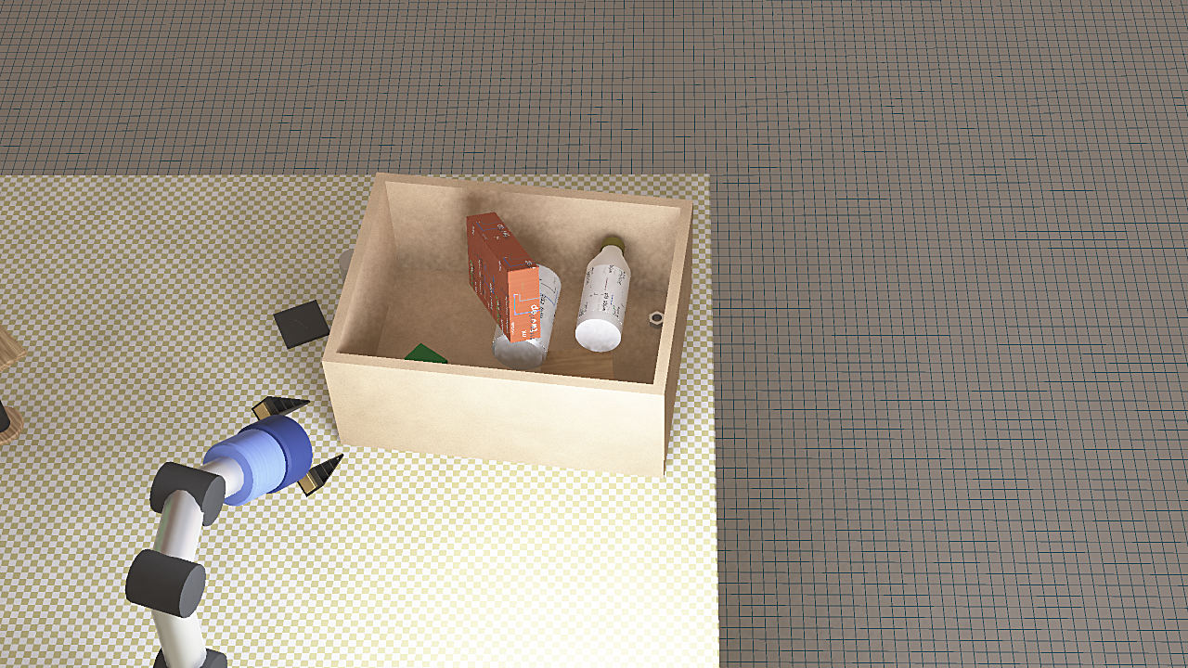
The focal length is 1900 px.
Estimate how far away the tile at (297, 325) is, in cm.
240.7
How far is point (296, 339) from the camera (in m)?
2.431
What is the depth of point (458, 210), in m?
2.396
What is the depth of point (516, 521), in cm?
225.9
